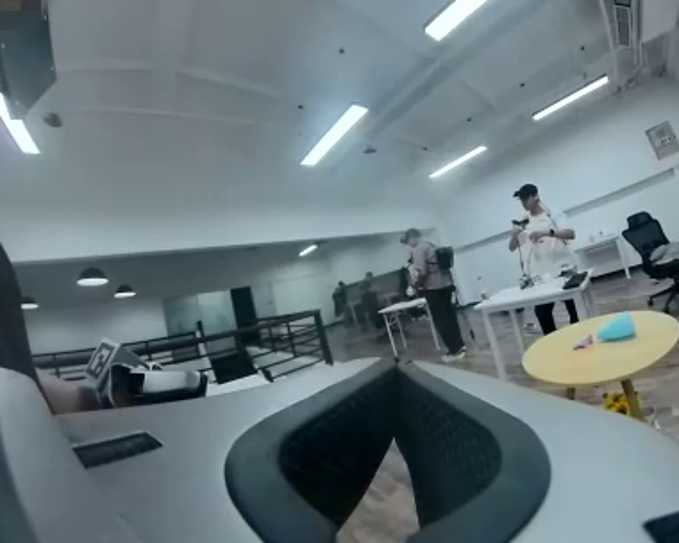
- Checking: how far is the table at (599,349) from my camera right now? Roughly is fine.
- 88 centimetres
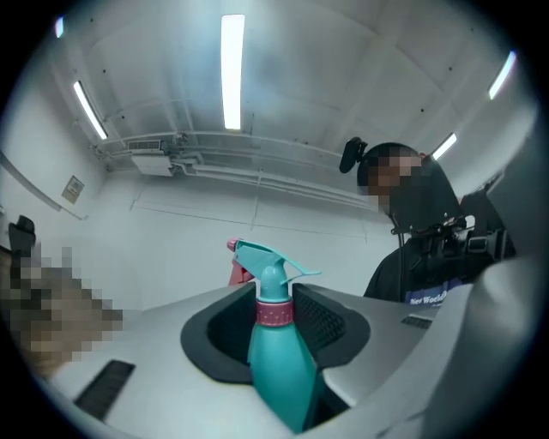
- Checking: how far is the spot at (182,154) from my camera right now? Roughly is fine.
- 246 centimetres
